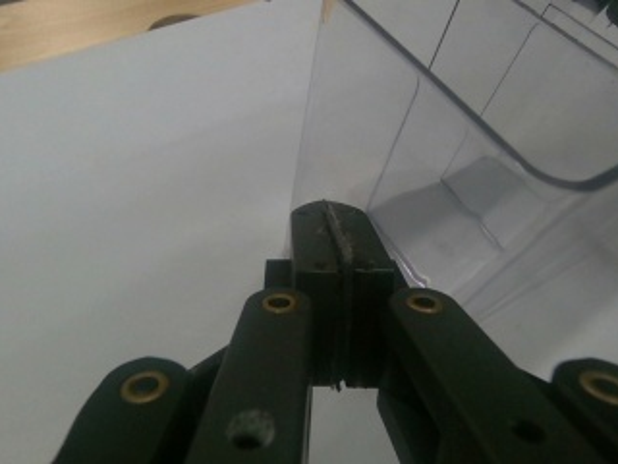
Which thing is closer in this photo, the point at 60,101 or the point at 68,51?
the point at 60,101

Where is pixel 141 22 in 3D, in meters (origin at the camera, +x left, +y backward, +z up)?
(0.112, -0.271, 0.140)

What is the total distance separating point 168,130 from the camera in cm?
19.2

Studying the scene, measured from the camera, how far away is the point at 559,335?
16.1 centimetres

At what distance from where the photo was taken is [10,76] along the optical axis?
0.20m

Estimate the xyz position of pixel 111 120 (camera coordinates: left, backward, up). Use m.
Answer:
(0.093, -0.190, 0.052)

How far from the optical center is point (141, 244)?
157mm

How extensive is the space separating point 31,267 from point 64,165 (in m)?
0.05

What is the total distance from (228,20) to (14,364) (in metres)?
0.21

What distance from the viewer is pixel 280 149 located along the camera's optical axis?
7.62 inches

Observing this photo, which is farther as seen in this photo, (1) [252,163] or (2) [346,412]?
(1) [252,163]

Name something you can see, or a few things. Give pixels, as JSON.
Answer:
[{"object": "clear plastic three-compartment organiser", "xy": [491, 145]}]

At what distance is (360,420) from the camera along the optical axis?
0.13m

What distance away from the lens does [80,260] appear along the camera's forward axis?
0.15 metres

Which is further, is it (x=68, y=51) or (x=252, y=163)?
(x=68, y=51)

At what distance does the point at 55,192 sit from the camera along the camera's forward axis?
164 millimetres

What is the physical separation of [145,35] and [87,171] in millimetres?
103

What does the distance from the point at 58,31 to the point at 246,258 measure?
21.5 cm
